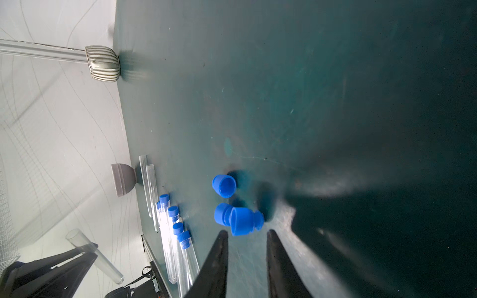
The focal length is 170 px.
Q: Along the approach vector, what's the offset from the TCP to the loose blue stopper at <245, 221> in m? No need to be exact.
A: approx. 0.01 meters
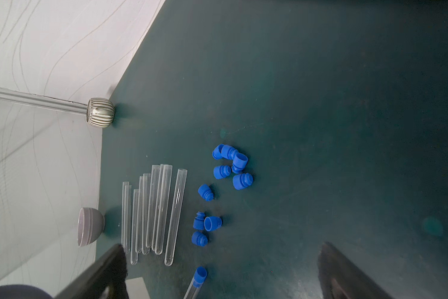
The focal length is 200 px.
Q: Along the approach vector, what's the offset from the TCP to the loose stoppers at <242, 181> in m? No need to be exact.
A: approx. 0.13 meters
